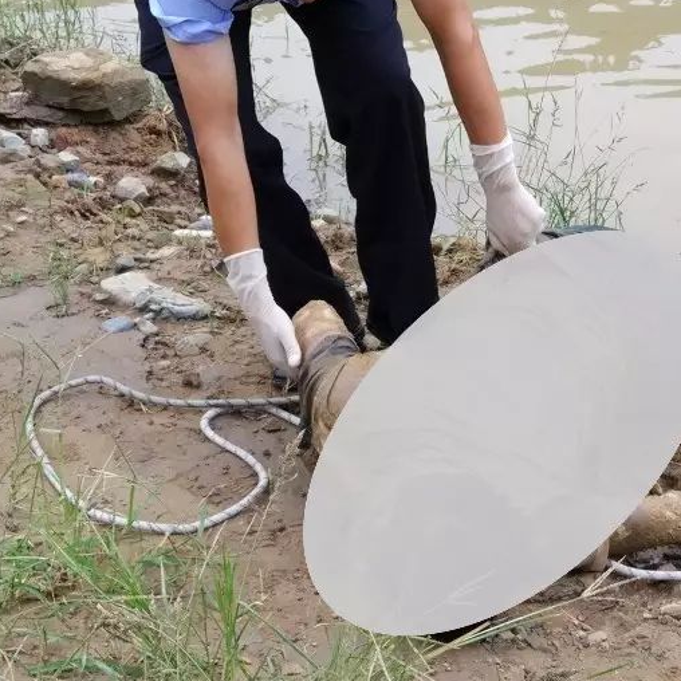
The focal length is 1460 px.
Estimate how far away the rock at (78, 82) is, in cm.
418.4
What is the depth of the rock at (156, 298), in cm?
334.4
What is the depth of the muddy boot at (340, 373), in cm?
270.3
